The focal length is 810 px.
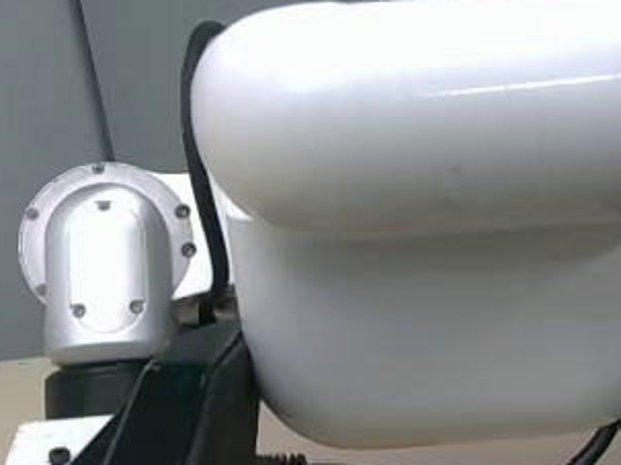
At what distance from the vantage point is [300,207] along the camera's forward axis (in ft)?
0.243

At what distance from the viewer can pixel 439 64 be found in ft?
0.228

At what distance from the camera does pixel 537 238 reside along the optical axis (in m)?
0.080

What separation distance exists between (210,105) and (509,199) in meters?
0.028

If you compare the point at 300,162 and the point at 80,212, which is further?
the point at 80,212

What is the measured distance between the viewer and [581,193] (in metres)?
0.071

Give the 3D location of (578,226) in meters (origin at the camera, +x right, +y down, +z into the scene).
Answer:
(0.027, -0.001, 0.079)

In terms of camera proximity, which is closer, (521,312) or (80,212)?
(521,312)

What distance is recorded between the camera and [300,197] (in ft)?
0.240

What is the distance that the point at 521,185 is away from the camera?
0.071m

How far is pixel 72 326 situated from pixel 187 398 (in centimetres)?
22.3

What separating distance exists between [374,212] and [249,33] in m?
0.019

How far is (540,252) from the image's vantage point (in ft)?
0.266

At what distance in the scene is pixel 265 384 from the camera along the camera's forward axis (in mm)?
91

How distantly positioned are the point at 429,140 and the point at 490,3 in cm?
1.4

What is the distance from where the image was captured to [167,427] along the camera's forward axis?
0.072m

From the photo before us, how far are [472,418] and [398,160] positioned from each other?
0.034 meters

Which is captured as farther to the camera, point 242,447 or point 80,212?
point 80,212

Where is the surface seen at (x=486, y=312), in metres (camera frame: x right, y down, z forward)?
(0.019, 0.009, 0.084)

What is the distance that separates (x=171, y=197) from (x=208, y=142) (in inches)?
9.73

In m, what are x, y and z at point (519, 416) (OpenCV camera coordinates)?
(0.024, 0.021, 0.088)
